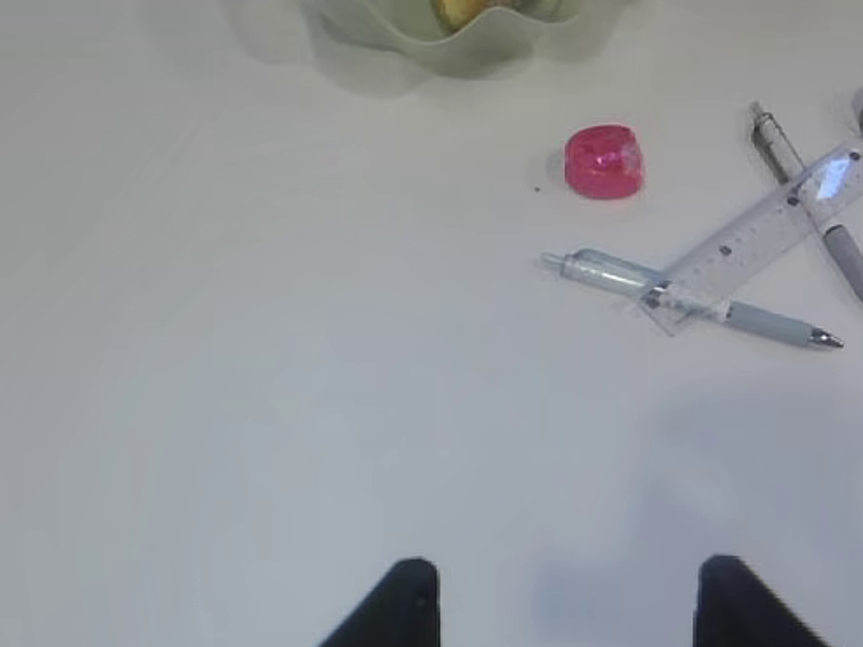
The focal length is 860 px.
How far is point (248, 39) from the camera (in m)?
0.495
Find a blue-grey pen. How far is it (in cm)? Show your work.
Position in the image: (591, 267)
Edges: (551, 254), (834, 348)
Apparent size = sqrt((834 - 551)^2 + (348 - 254)^2) = 298 px
Real size: about 14.5 cm
Distance from the camera = focal length * real size / apparent size = 860 * 14.5 / 298 = 41.8 cm
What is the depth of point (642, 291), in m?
0.419
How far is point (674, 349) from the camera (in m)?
0.410
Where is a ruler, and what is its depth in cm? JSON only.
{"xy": [751, 241], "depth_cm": 43.1}
